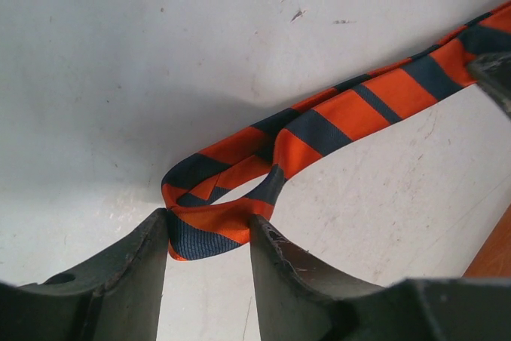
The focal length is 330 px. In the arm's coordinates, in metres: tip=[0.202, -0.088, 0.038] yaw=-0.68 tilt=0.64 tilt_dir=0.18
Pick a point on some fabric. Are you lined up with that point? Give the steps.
Fabric: at (275, 147)
Going straight down, the gripper lands at: (207, 220)
Gap right in the image ≈ 0.050 m
Gap up in the image ≈ 0.022 m
Image right, in the arm's axes = (cos(yaw), sin(yaw)) = (cos(-0.68), sin(-0.68)) = (0.778, -0.629)
Image up, in the arm's axes = (-sin(yaw), cos(yaw)) = (0.629, 0.778)
Move = gap right · image right + gap up · image up = 0.050 · (0.778, -0.629) + 0.022 · (0.629, 0.778) = (0.053, -0.014) m
Target = tip + move = (0.202, -0.088) + (0.053, -0.014) = (0.255, -0.102) m
Distance to move = √(0.053² + (-0.014)²) = 0.055 m
Lined up (within 0.02 m)? 0.055 ≥ 0.02, so no
